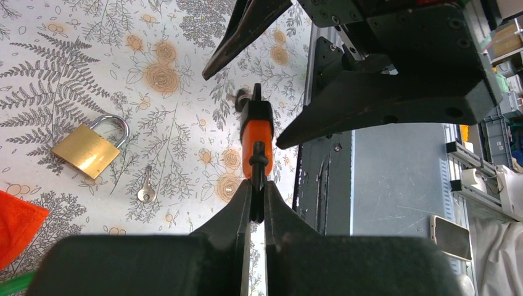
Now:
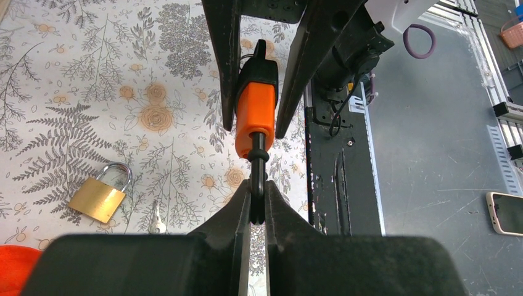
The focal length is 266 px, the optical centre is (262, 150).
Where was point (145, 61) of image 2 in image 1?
[159, 15]
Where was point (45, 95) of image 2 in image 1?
[39, 18]
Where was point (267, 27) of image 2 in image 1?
[282, 18]
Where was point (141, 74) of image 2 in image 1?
[153, 27]
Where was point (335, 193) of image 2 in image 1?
[318, 192]
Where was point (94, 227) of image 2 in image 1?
[77, 181]
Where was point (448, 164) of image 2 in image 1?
[408, 185]
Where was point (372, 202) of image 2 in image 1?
[346, 206]
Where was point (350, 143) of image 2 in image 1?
[337, 148]
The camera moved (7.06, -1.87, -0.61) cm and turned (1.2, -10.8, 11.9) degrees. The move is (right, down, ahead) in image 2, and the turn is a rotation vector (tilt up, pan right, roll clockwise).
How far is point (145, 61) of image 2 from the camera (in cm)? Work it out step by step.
Match in image 1: (159, 15)
Lens distortion: small
Corrected for the turn = (159, 15) rotated by (-1.2, 10.8, -11.9) degrees = (191, 47)
Disparity in x = 191 - 145 = 46 px
Pixels from centre = 191 - 262 = -71 px
Depth = (focal length * move right - pixels from centre * move ahead) / disparity = (266 * 7.06 - (-71) * (-0.61)) / 46 = (1877.96 - 43.31) / 46 = 1834.65 / 46 = 39.9 cm
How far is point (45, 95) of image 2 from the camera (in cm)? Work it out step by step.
Match in image 1: (39, 18)
Lens distortion: small
Corrected for the turn = (39, 18) rotated by (-1.2, 10.8, -11.9) degrees = (97, 78)
Disparity in x = 97 - 45 = 52 px
Pixels from centre = 97 - 262 = -165 px
Depth = (focal length * move right - pixels from centre * move ahead) / disparity = (266 * 7.06 - (-165) * (-0.61)) / 52 = (1877.96 - 100.65) / 52 = 1777.31 / 52 = 34.2 cm
